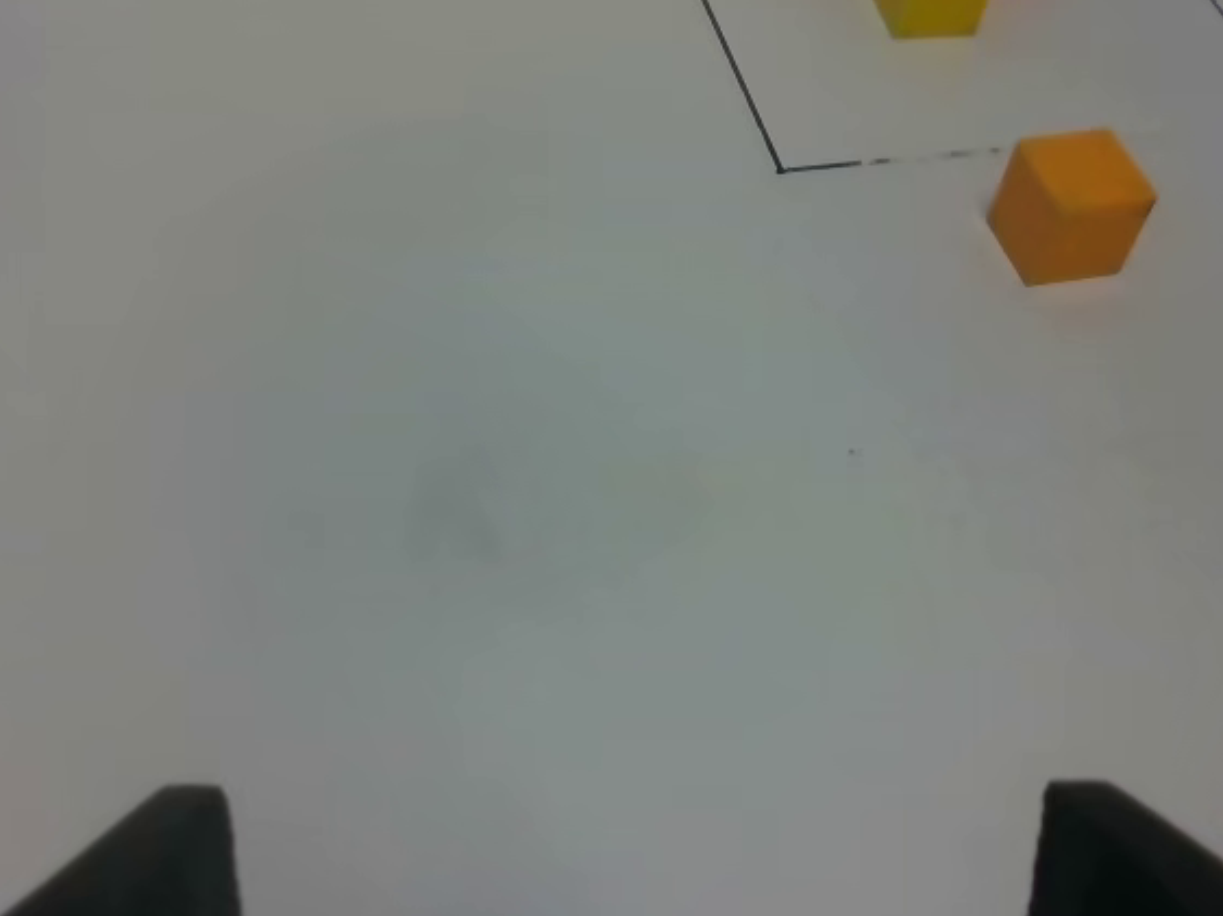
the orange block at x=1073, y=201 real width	6.2 cm
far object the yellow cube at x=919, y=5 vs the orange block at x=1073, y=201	the yellow cube
